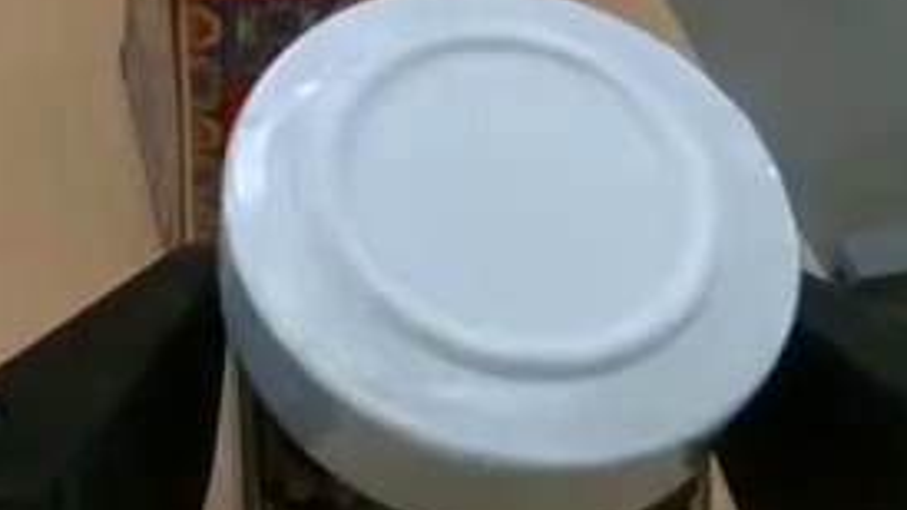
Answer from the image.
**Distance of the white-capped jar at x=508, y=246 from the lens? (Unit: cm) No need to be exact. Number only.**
8

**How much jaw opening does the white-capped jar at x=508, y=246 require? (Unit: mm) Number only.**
44

